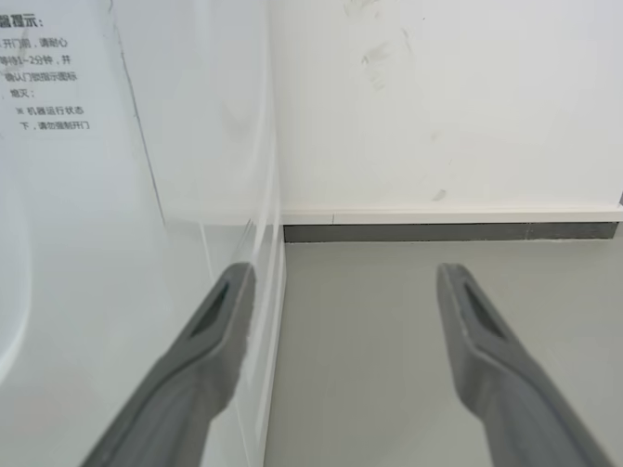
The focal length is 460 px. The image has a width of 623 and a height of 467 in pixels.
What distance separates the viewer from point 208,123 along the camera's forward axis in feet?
1.062

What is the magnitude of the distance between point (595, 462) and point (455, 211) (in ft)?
2.834

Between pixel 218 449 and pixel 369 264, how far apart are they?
1.913 feet

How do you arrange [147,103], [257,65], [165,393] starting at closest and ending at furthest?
[165,393], [147,103], [257,65]

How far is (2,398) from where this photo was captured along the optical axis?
0.311m

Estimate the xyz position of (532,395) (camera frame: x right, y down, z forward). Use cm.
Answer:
(3.6, 2.7, 7.2)

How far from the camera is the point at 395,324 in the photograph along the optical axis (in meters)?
0.747

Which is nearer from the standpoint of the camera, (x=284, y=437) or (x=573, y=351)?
(x=284, y=437)

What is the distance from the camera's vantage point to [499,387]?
7.7 centimetres

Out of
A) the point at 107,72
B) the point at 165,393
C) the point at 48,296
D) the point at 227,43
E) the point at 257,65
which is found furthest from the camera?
the point at 257,65

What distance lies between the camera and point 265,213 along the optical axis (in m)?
0.598

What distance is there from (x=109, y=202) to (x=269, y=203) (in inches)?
17.29

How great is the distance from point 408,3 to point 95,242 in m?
0.657

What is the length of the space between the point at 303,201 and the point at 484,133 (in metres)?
0.362

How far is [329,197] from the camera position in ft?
2.966

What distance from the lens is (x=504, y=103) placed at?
0.782m

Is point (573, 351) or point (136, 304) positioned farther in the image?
point (573, 351)

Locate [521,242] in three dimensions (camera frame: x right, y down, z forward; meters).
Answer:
(0.430, 0.019, 0.914)

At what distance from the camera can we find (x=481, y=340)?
3.32 inches

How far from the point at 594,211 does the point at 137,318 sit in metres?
0.889

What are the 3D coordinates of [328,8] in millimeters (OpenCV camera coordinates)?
(26, -355, 732)

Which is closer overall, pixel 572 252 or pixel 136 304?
pixel 136 304

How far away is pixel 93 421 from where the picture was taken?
0.322 m
